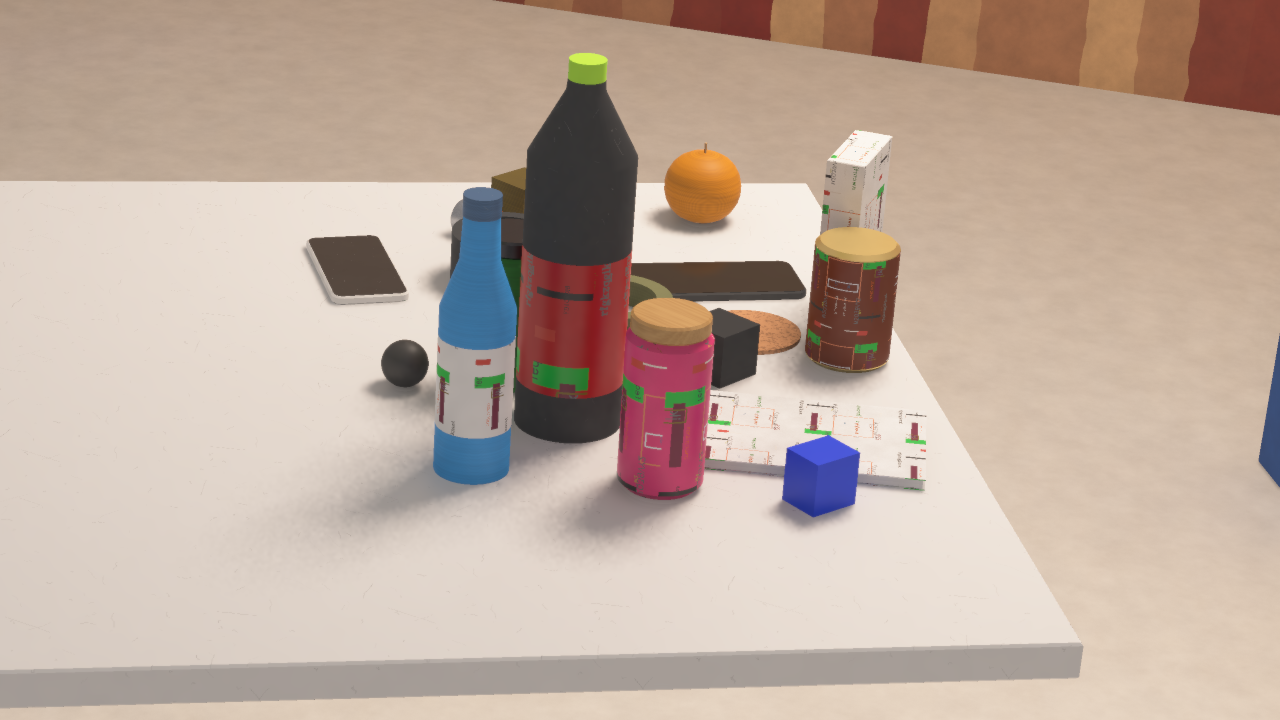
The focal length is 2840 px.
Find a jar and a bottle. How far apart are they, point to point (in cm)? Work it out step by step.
Jar: at (665, 398), depth ~ 216.7 cm
Bottle: at (476, 352), depth ~ 216.7 cm
Gap across the image ~ 14.9 cm
Depth gap = 216.7 - 216.7 = 0.0 cm
Distance = sqrt(gap across the image**2 + depth gap**2) = sqrt(14.9**2 + 0.0**2) = 14.9 cm
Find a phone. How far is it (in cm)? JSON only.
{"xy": [725, 280], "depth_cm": 261.0}
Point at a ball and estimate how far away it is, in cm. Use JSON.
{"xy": [404, 363], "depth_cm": 234.6}
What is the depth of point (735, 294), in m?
2.585
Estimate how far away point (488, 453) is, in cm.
220.5
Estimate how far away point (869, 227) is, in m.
2.522
